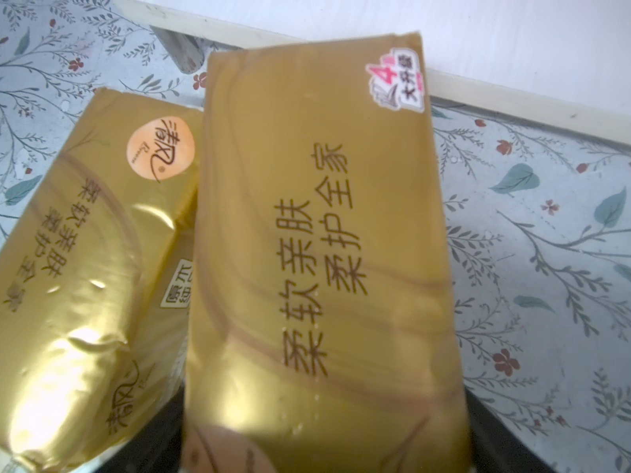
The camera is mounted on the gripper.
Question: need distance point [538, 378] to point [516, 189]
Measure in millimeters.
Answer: 115 mm.

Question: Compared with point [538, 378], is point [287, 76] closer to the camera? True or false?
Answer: True.

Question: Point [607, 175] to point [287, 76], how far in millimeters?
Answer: 235 mm.

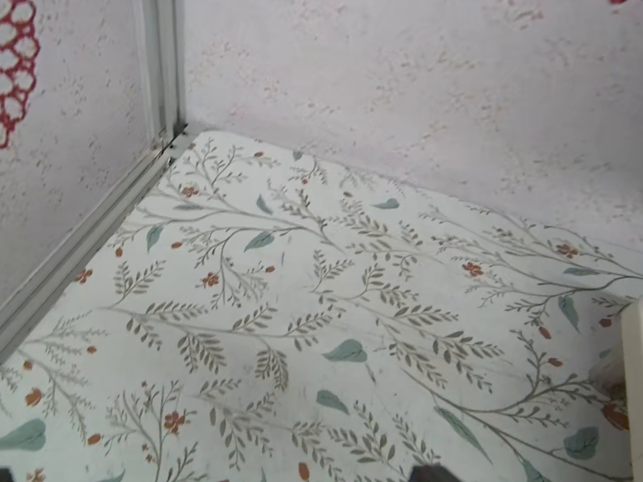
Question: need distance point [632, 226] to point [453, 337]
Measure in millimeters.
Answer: 233 mm.

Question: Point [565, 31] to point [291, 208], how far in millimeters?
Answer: 246 mm.

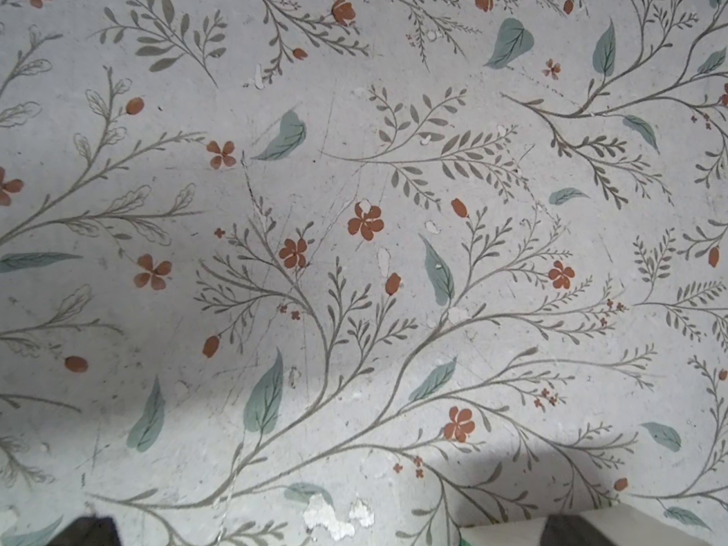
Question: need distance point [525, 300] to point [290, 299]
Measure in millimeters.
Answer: 112 mm.

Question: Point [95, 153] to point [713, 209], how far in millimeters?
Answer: 310 mm.

